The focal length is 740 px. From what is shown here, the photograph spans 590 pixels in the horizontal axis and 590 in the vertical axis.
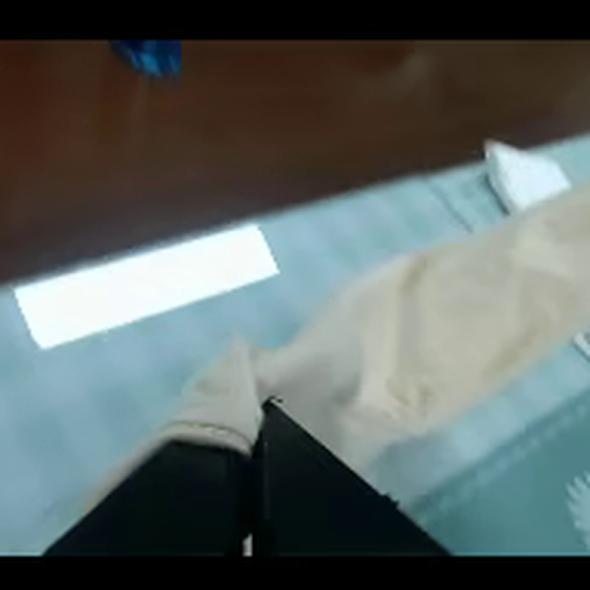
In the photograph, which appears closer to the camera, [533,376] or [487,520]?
[487,520]

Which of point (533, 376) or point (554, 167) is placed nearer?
point (533, 376)

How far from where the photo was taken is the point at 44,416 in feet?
2.21

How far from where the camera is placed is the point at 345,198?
3.460 ft

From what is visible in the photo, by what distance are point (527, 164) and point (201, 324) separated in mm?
689

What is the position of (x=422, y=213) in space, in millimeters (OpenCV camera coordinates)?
(186, -119, 1094)

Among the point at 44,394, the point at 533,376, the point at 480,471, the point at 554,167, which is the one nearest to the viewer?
the point at 44,394

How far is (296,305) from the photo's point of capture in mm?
879

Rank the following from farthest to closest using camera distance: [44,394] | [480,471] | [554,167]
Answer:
1. [554,167]
2. [480,471]
3. [44,394]

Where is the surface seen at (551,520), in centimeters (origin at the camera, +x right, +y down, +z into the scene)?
(27.9, 24.6, 81.5)

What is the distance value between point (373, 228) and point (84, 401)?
1.609ft

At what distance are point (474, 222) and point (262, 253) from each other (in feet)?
1.24

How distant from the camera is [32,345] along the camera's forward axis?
713 mm

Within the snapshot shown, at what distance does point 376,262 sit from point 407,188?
19.1 cm

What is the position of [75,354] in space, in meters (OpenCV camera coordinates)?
(-0.219, 0.060, 0.724)

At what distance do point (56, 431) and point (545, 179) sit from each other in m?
0.89

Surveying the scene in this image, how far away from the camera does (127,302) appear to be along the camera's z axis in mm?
792

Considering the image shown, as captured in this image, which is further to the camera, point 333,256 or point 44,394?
point 333,256

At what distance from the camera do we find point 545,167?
1.25 metres

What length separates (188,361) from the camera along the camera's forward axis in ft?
2.53

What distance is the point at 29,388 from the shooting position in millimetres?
684

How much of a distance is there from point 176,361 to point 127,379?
0.192ft

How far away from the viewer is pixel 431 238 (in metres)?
1.06
